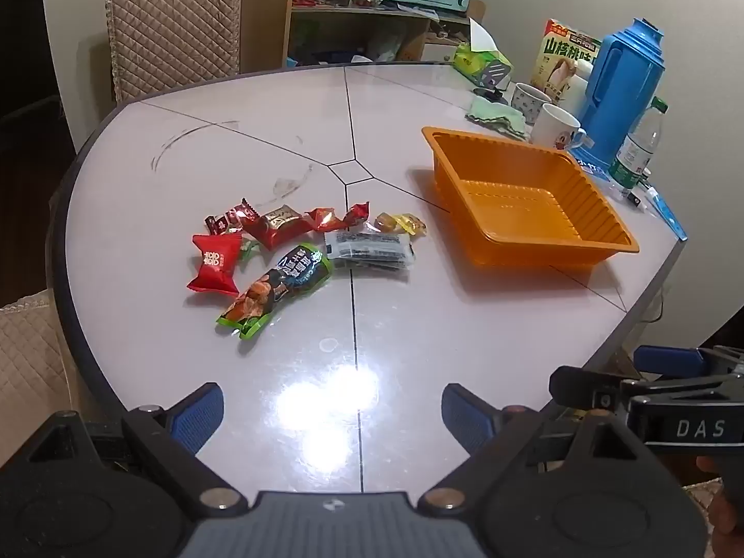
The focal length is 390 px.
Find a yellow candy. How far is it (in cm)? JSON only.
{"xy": [402, 223], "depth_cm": 40.6}
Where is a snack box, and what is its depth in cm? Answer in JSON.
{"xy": [567, 55], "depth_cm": 65.5}
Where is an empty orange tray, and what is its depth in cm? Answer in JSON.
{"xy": [610, 229], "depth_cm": 43.0}
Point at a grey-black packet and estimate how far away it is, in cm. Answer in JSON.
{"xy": [372, 251], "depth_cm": 37.1}
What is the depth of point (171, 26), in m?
0.91
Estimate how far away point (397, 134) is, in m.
0.57
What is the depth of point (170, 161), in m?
0.46
